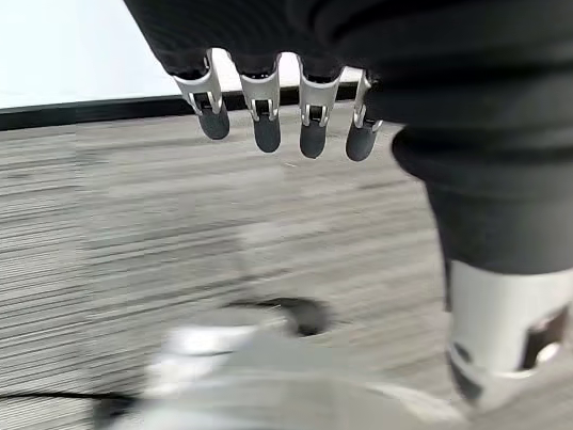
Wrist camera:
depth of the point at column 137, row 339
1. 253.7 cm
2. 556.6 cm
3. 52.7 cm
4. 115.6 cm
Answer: 3
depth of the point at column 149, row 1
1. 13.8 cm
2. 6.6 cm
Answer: 2
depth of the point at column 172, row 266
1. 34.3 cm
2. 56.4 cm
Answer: 2
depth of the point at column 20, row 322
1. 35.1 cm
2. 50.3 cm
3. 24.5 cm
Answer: 2
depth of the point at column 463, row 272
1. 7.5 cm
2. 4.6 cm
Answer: 1
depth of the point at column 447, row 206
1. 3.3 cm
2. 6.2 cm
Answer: 2
